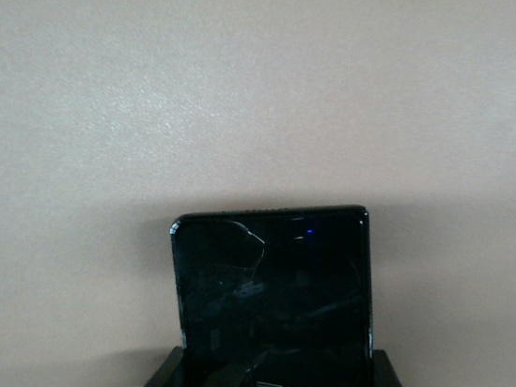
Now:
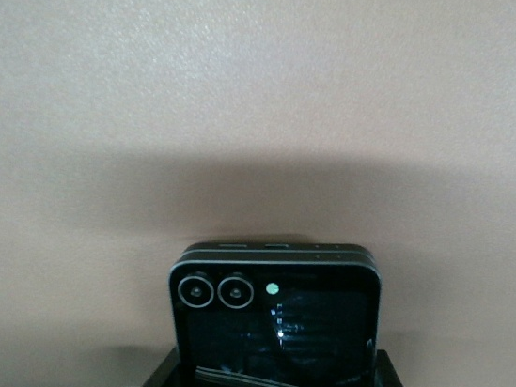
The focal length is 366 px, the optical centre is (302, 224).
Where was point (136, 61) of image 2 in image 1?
[115, 162]
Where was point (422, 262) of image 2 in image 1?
[396, 281]
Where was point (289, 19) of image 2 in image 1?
[233, 103]
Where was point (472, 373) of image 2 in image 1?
[472, 376]
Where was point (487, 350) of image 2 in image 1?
[480, 352]
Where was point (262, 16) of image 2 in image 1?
[211, 106]
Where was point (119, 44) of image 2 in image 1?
[99, 152]
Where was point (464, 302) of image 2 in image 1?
[446, 311]
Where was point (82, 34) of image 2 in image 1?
[69, 151]
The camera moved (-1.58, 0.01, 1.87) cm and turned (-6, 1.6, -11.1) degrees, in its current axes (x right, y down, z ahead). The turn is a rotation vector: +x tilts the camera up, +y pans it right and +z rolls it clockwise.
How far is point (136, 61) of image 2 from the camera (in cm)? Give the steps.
In image 1: (115, 162)
Lens distortion: small
Corrected for the turn = (115, 162) rotated by (6, -1.6, 11.1) degrees = (116, 83)
Parallax in y = 83 − 61 = 22 px
Pixels from centre = 83 − 224 = -141 px
Depth = (focal length × move down − pixels from centre × move ahead) / parallax = (366 × 0.01 − (-141) × 1.87) / 22 = (3.66 − (-263.67)) / 22 = 267.33 / 22 = 12.2 cm
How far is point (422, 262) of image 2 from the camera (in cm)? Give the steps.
In image 1: (396, 281)
Lens distortion: small
Corrected for the turn = (396, 281) rotated by (6, -1.6, 11.1) degrees = (375, 258)
Parallax in x = 375 − 422 = -47 px
Pixels from centre = 375 − 302 = 73 px
Depth = (focal length × move right − pixels from centre × move ahead) / parallax = (366 × (-1.58) − 73 × 1.87) / (-47) = (-578.28 − 136.51) / (-47) = -714.79 / (-47) = 15.2 cm
